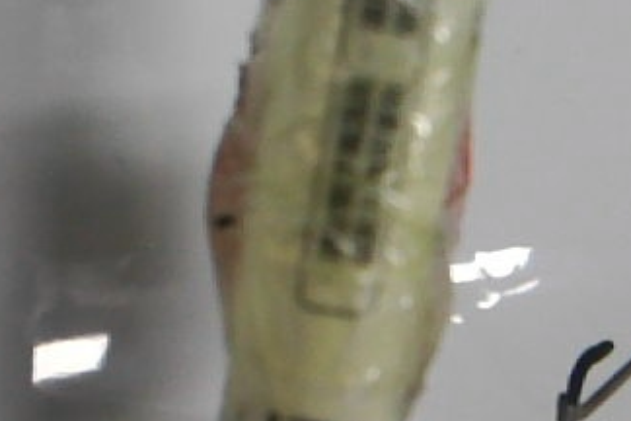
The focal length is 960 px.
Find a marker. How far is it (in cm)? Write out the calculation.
Position in the image: (355, 234)
Opposite edges: (217, 276), (449, 302)
Apparent span = sqrt((449 - 217)**2 + (302 - 276)**2) = 233 px
Physical span ~ 1.9 cm
Depth = focal length * physical span / apparent span = 960 * 1.9 / 233 = 7.8 cm
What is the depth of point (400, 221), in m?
0.073
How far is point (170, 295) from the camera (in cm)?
12.1
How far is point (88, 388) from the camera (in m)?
0.117
